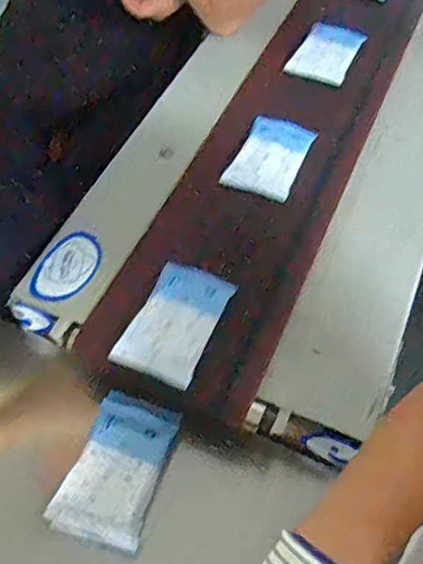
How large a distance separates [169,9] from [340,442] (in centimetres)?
68.1

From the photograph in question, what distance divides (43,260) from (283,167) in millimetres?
314

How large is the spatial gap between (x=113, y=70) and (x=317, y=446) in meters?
0.688

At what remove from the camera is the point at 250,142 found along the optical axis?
79.0cm

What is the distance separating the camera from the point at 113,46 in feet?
3.111

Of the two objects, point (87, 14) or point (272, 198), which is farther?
point (87, 14)

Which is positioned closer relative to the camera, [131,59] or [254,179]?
[254,179]

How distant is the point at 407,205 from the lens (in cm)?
68.7

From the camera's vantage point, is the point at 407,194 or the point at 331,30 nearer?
the point at 407,194

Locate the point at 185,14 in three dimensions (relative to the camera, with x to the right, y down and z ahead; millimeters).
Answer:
(-39, -413, 904)

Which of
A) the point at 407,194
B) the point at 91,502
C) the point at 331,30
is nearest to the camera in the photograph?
the point at 91,502

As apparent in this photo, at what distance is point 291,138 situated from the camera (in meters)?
0.791

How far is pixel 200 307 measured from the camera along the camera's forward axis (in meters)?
0.625

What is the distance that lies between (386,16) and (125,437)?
0.822 m

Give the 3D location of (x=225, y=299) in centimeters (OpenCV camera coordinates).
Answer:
(1.6, 1.9, 63.9)

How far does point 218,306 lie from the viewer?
631 millimetres

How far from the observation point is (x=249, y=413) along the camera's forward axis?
58.5 cm

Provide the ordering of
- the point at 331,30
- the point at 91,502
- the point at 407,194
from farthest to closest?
the point at 331,30, the point at 407,194, the point at 91,502

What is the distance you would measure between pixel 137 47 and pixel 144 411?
0.609m

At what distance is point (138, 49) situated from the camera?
0.949 meters

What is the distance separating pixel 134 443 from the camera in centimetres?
60.7

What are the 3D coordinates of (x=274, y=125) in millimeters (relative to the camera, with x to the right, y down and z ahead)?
(87, -215, 799)

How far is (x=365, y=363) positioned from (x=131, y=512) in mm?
288
